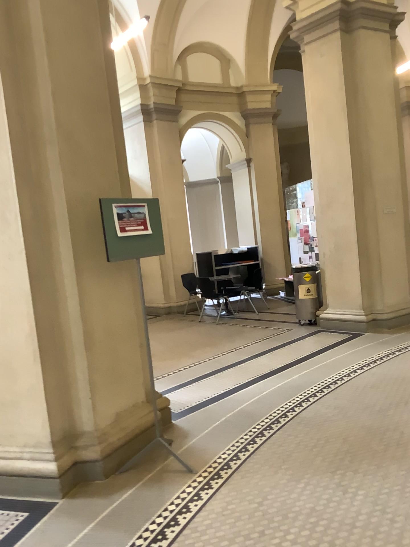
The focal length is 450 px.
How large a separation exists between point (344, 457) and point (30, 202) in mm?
2567

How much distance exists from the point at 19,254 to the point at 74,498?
1538 mm

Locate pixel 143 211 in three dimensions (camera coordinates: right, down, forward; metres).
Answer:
(-0.42, -0.41, 3.05)

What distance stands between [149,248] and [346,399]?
6.94ft

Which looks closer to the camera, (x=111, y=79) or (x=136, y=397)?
(x=136, y=397)

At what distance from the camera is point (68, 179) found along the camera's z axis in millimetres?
2965

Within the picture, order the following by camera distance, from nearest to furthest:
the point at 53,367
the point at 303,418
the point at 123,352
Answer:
the point at 53,367 → the point at 123,352 → the point at 303,418

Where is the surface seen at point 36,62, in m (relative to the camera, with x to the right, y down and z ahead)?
(-1.07, -1.32, 2.85)

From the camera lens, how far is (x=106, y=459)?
298 cm

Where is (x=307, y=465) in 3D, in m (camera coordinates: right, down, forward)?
(0.64, 1.21, 2.83)

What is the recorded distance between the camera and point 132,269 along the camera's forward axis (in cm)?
335

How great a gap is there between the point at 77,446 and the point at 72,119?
2173 mm

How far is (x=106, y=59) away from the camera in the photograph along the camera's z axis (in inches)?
138

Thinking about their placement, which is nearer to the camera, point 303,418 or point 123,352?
point 123,352

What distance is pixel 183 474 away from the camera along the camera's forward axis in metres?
2.89

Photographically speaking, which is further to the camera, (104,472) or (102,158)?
(102,158)

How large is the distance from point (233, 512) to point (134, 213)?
6.16 ft

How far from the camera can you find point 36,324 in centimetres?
282

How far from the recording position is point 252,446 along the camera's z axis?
3158 millimetres

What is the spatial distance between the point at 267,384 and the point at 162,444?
142 centimetres

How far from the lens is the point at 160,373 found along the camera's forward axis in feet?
16.4

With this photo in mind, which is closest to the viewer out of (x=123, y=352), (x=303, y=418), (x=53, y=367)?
(x=53, y=367)

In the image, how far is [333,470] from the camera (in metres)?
2.75
